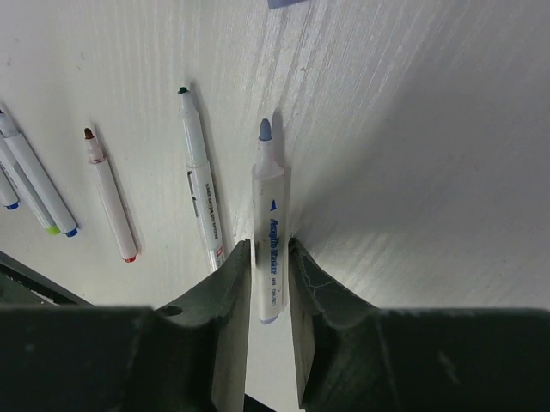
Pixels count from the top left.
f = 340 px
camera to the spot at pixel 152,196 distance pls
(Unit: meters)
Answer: Close to 0.170 m.
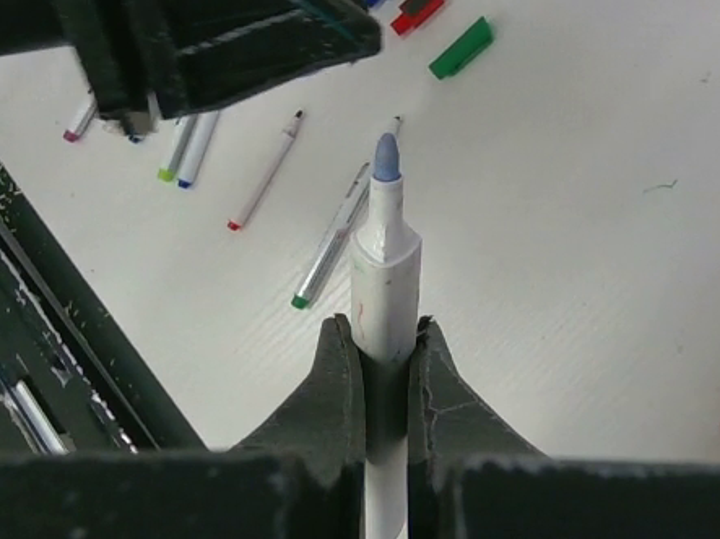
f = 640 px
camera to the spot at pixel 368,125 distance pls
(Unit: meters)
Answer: Close to 0.385 m.
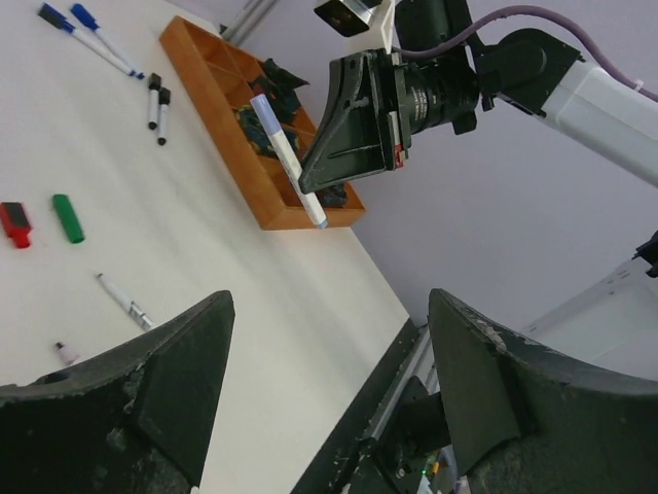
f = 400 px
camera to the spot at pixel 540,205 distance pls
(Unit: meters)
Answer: Close to 0.692 m.
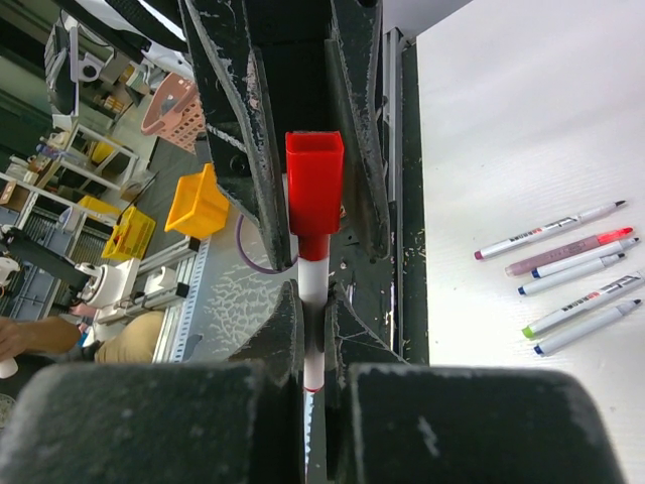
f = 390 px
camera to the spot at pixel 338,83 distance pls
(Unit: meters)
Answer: Close to 0.107 m.
